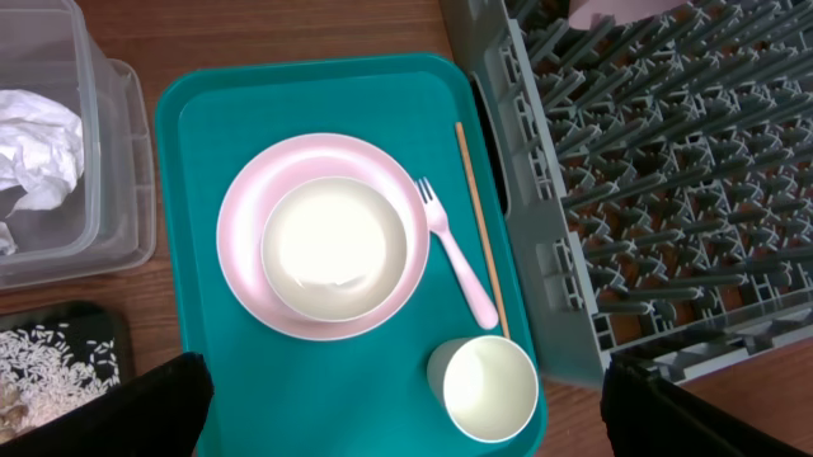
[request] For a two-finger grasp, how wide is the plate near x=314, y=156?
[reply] Probably around 0.185 m.
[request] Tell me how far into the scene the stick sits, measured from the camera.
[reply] Close to 0.431 m.
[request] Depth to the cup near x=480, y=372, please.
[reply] Looks like 0.370 m.
